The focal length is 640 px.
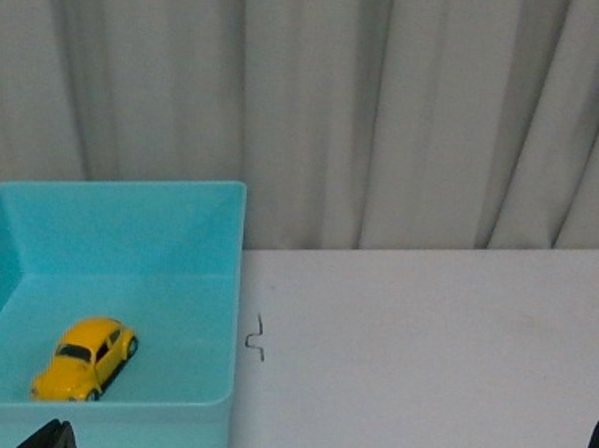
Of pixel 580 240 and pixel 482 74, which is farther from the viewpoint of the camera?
pixel 580 240

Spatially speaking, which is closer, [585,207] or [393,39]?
[393,39]

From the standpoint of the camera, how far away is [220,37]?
570mm

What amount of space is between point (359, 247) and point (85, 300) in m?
0.28

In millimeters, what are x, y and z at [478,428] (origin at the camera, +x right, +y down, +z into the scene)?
(131, 149, 461)

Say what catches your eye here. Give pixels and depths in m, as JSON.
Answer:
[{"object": "yellow beetle toy", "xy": [85, 356], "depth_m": 0.444}]

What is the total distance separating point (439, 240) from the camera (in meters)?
0.67

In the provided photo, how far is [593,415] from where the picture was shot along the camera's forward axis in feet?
1.58

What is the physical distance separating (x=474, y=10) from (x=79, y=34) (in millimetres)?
342

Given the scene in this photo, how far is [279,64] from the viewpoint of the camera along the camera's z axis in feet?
1.89

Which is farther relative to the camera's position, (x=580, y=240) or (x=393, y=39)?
(x=580, y=240)

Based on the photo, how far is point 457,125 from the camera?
62.0cm

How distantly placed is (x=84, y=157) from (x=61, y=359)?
233 mm

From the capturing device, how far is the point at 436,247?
680 millimetres

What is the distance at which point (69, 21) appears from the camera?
1.841ft

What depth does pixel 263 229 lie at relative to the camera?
650mm

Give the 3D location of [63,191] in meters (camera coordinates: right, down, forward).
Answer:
(-0.215, -0.030, 0.575)

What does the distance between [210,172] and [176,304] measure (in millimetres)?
133
